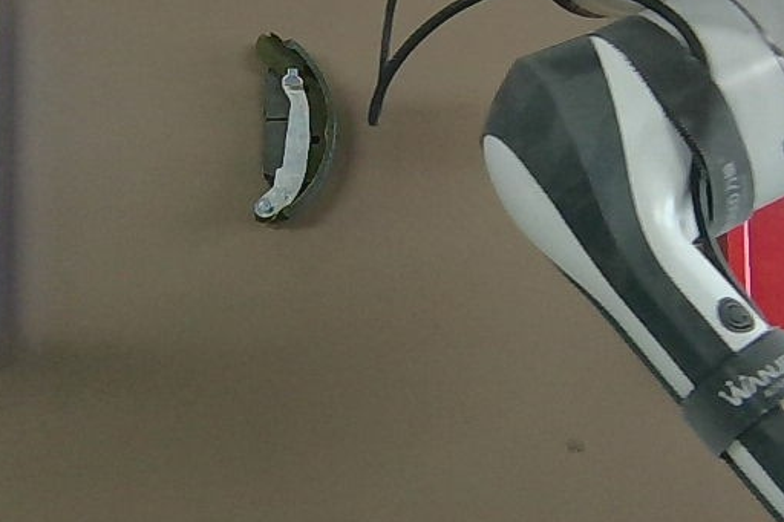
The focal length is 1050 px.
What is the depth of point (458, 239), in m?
0.85
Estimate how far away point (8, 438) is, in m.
0.84
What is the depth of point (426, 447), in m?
0.83
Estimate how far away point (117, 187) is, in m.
0.85
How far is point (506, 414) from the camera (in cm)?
83.9
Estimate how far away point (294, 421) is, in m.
0.84
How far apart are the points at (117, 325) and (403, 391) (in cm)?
23.7
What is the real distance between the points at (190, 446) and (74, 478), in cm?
9.4
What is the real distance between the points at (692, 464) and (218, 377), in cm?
38.6
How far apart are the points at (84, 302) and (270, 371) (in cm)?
16.0
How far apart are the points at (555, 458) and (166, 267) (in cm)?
34.9
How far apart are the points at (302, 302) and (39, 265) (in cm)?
21.6
